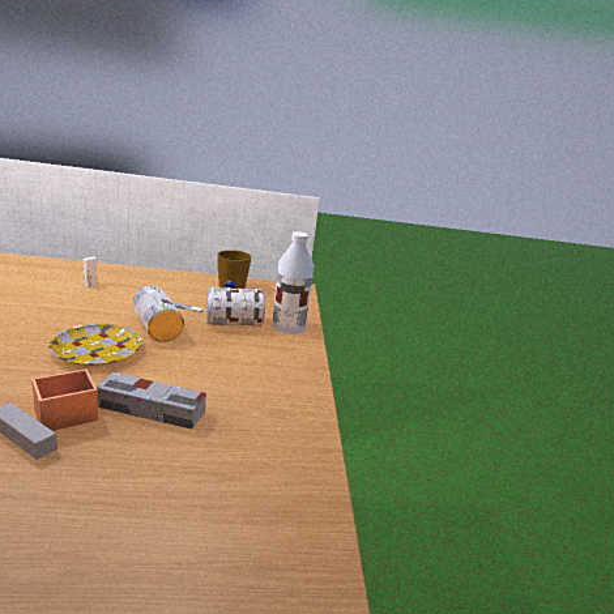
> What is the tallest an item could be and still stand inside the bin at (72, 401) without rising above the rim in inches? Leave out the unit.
1.9
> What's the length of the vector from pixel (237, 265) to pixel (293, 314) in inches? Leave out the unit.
8.7
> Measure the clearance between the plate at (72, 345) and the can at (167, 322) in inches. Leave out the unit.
0.6
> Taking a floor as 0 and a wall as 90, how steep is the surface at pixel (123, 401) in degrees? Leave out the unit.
89
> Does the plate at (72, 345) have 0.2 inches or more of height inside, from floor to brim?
Yes
